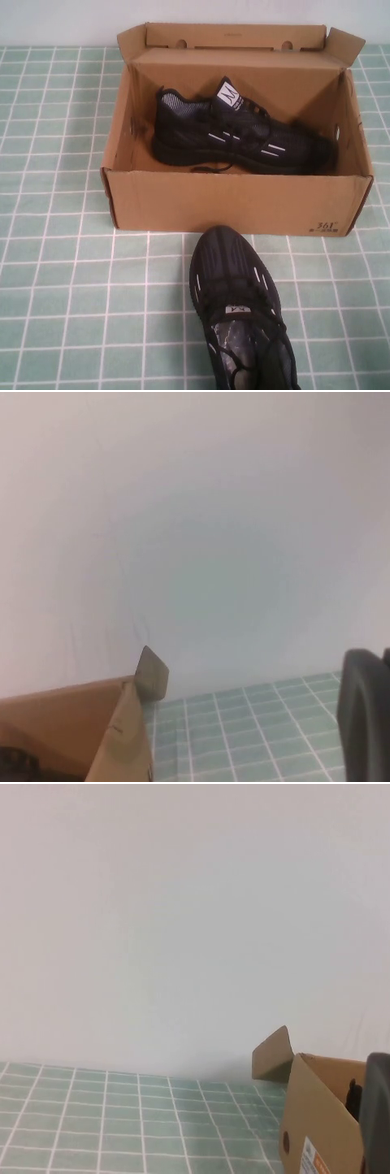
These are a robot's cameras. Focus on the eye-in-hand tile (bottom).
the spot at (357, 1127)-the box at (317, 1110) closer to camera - the spot at (357, 1127)
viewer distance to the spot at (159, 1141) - 57.5 cm
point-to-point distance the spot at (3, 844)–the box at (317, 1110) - 53.4 cm
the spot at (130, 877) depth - 70.7 cm
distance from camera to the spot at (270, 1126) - 64.5 cm
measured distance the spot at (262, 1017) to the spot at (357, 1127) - 37.4 cm
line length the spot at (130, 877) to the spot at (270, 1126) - 39.5 cm
